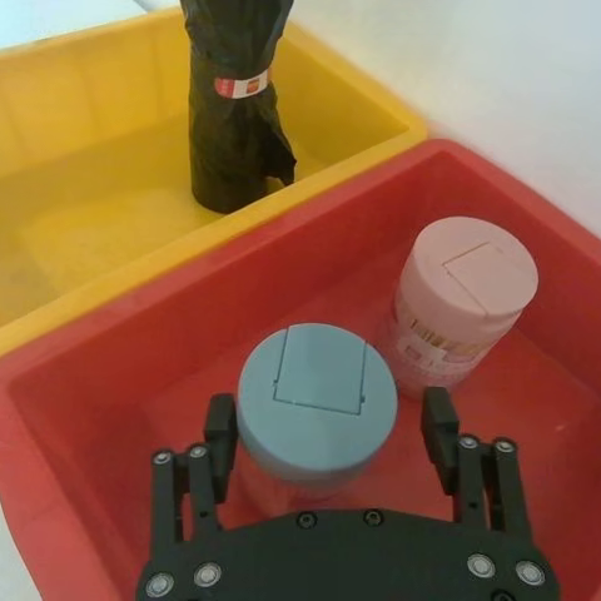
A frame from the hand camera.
Find the true width of the pink lidded jar at (463, 301). No need to be exact. 46 millimeters.
What's your best estimate of how long the pink lidded jar at (463, 301) is? No need to be exact. 76 millimeters.
how far away is the pink lidded jar at (463, 301) from the camera in this shot
No need to be exact. 178 millimeters.
What's the depth of the grey-blue lidded jar at (314, 407) in this frame? No need to be exact. 153 millimeters.
